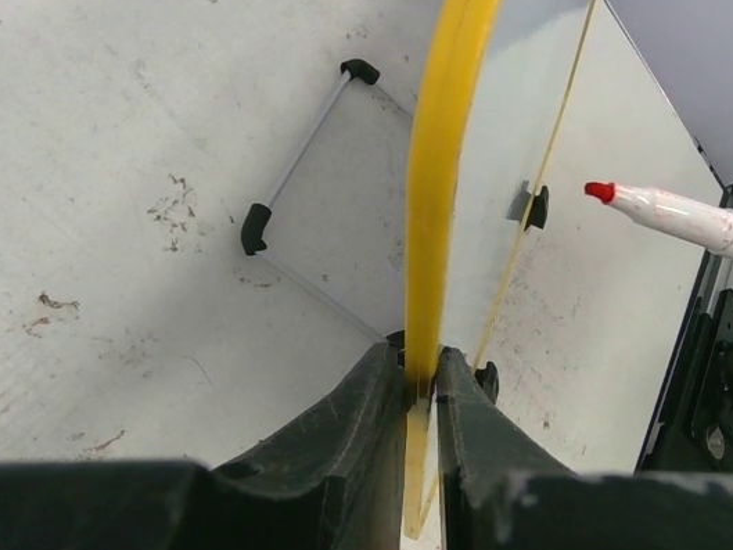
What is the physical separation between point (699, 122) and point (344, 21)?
0.537 metres

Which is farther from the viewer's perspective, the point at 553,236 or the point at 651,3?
the point at 651,3

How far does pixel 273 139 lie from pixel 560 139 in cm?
26.7

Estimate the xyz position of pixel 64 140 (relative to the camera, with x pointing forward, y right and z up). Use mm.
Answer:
(275, -128, 58)

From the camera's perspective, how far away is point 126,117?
0.293m

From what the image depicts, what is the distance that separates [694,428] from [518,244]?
0.793 ft

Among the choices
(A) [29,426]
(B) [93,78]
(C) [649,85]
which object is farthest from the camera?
(C) [649,85]

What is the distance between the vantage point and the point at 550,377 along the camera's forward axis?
0.408 meters

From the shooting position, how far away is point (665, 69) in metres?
0.691

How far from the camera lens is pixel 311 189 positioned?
339 mm

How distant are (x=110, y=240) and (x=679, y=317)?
0.478 metres

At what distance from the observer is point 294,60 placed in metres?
0.357

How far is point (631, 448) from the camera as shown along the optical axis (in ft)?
1.436

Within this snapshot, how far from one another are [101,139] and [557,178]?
0.332 meters

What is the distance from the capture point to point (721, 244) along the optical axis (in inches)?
4.46

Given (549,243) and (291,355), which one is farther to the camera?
(549,243)

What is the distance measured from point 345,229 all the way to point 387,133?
7.7 cm

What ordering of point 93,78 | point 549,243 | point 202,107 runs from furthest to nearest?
point 549,243, point 202,107, point 93,78

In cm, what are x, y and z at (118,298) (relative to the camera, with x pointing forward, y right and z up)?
(26.9, -10.5, -1.0)

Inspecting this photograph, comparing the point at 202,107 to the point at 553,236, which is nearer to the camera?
the point at 202,107

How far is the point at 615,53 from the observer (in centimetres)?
58.9

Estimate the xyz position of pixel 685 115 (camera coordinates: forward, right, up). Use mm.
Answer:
(709, 398, 200)

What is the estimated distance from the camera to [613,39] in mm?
594
